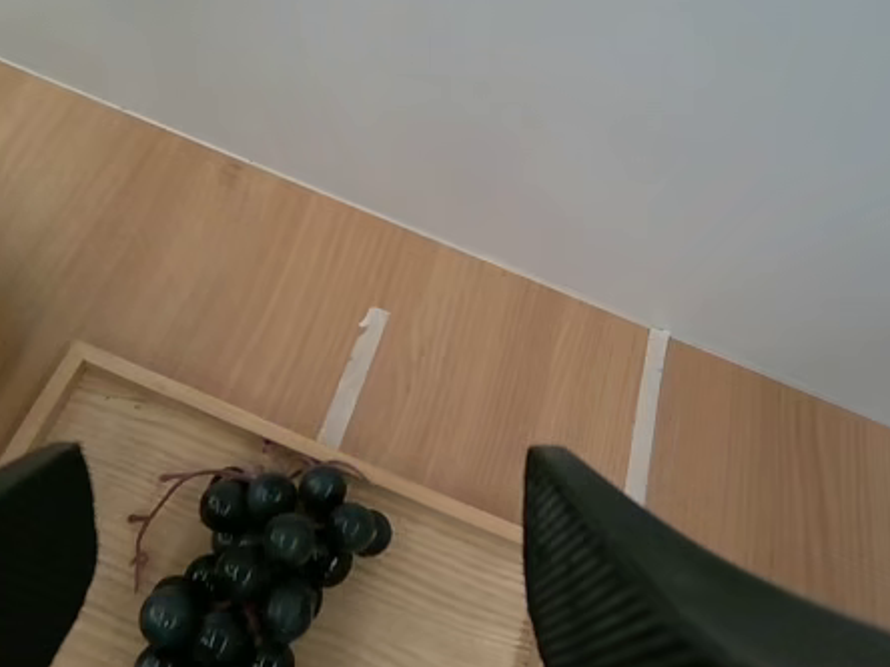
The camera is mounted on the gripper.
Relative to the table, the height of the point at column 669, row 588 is 32 centimetres.
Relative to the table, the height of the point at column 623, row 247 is 6 centimetres.
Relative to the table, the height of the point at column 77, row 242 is 0 centimetres.
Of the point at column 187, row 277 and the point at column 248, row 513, the point at column 187, row 277 is lower.
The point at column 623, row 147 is 13 centimetres above the table.
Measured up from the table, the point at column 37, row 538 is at 27 centimetres.
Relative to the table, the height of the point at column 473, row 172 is 7 centimetres.
